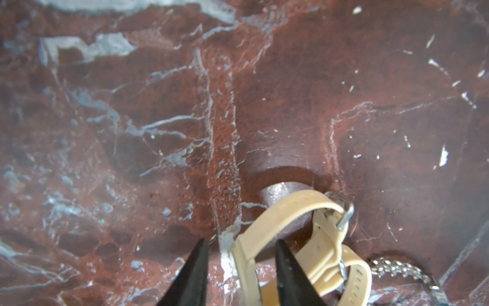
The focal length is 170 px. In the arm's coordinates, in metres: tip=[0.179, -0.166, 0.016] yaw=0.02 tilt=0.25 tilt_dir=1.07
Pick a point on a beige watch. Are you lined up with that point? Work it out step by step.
Beige watch: pixel (321, 263)
Where the gripper would land: (243, 249)
Offset right in the picture ≈ 0.040 m
Offset up in the picture ≈ -0.004 m
Picture right, in the arm's axes = (cos(yaw), sin(yaw)) = (cos(0.02), sin(0.02)) = (1.000, 0.020)
Picture up, in the arm's axes = (-sin(yaw), cos(yaw)) = (-0.020, 1.000)
Move = offset right · picture right + offset up · picture up = 0.040 · (1.000, 0.020) + (-0.004) · (-0.020, 1.000) = (0.040, -0.003) m
Goal = tip + move = (0.179, -0.166) + (0.040, -0.003) = (0.219, -0.169) m
Length of the move = √(0.040² + (-0.003)²) = 0.040 m
Lined up (within 0.02 m)? 0.040 ≥ 0.02, so no
